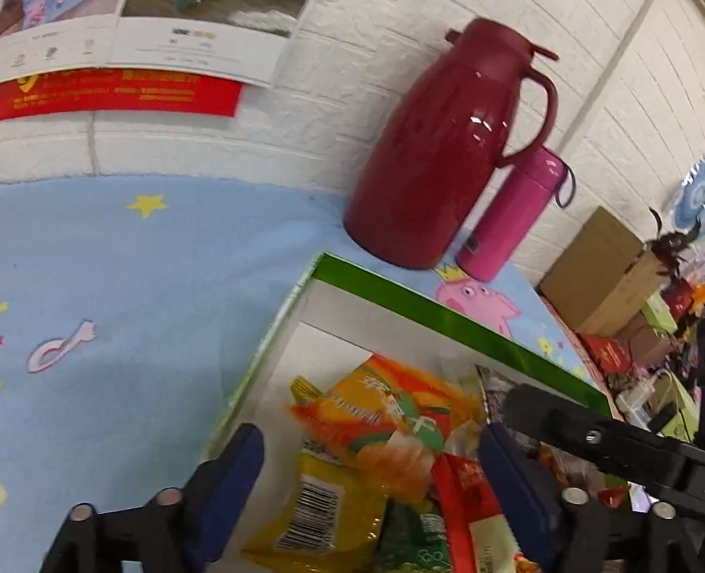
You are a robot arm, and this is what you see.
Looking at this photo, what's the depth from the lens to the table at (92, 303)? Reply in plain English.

In this image, the depth of the table at (92, 303) is roughly 0.208 m.

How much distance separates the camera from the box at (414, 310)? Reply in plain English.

The box at (414, 310) appears at a camera distance of 0.236 m.

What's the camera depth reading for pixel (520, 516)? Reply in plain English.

The z-distance from the camera to pixel (520, 516) is 0.066 m.

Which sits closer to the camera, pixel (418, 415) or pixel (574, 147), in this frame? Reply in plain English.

From the camera's viewpoint, the closer of pixel (418, 415) and pixel (574, 147) is pixel (418, 415).

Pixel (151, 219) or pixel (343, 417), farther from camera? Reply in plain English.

Seen from the camera, of pixel (151, 219) and pixel (343, 417) the further one is pixel (151, 219).

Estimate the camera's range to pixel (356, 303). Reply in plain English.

In this image, the depth of pixel (356, 303) is roughly 0.244 m.

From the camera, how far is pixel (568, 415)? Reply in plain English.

In this image, the depth of pixel (568, 415) is roughly 0.100 m.

